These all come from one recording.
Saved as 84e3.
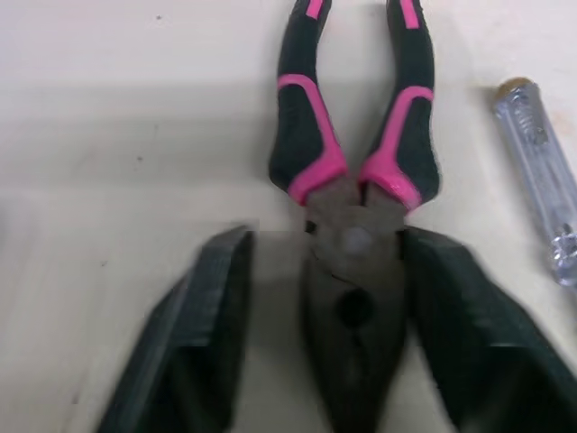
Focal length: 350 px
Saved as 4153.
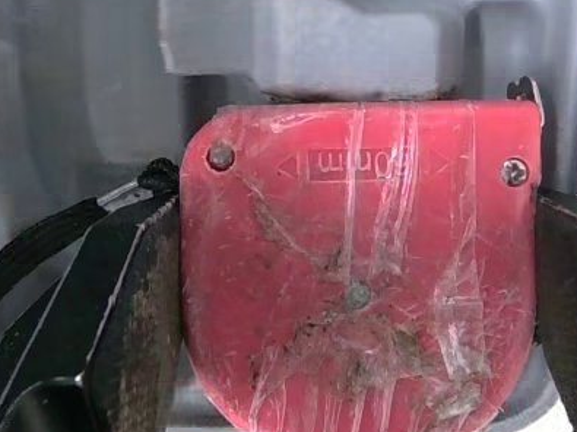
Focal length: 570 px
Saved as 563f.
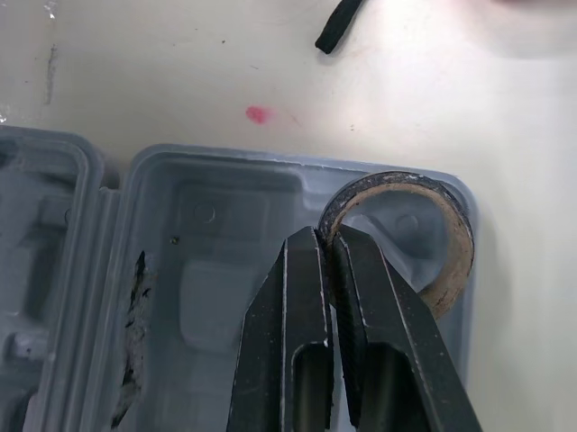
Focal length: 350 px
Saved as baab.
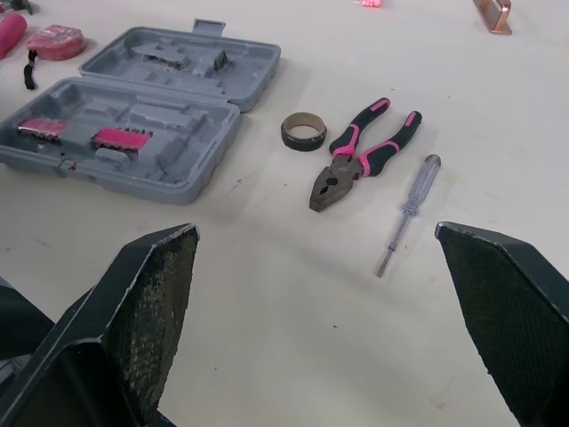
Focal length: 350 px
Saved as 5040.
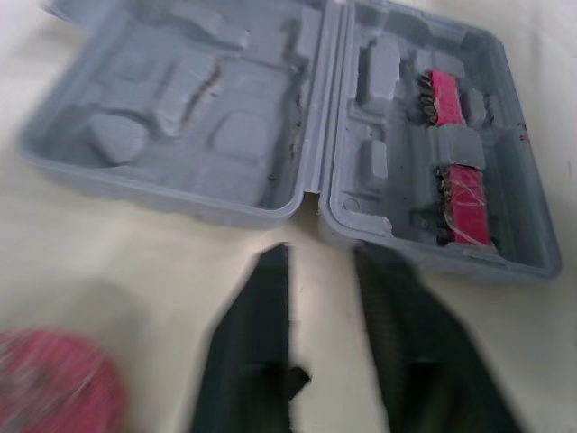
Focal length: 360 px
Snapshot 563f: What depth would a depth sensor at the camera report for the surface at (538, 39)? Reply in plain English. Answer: Seen from the camera, the surface at (538, 39) lies at a depth of 0.137 meters.
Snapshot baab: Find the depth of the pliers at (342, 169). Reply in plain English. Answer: The z-distance from the camera to the pliers at (342, 169) is 0.281 meters.
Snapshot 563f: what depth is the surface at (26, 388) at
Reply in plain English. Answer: Measured from the camera, the surface at (26, 388) is 0.130 meters away.
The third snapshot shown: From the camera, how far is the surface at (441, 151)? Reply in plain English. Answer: The depth at the surface at (441, 151) is 0.134 meters.
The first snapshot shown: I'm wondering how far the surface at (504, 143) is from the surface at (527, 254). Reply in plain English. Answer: The distance separating the surface at (527, 254) and the surface at (504, 143) is roughly 0.042 meters.
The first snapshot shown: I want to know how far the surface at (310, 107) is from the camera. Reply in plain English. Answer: The image puts the surface at (310, 107) at a depth of 0.102 meters.
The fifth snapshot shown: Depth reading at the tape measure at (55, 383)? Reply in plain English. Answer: The image puts the tape measure at (55, 383) at a depth of 0.110 meters.
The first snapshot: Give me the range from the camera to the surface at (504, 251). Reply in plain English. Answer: The camera sees the surface at (504, 251) at a depth of 0.105 meters.
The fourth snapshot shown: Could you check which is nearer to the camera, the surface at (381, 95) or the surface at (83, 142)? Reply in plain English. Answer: Depth-wise, of the surface at (381, 95) and the surface at (83, 142), the nearer is the surface at (83, 142).
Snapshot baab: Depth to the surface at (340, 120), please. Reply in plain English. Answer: The camera's distance to the surface at (340, 120) comes out to 0.347 meters.
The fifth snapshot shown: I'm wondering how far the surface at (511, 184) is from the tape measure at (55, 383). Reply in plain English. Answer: The real-world distance between the tape measure at (55, 383) and the surface at (511, 184) is approximately 0.224 meters.
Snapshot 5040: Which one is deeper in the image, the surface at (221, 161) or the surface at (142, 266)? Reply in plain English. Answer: Between the surface at (221, 161) and the surface at (142, 266), the one that lies farther from the camera is the surface at (221, 161).
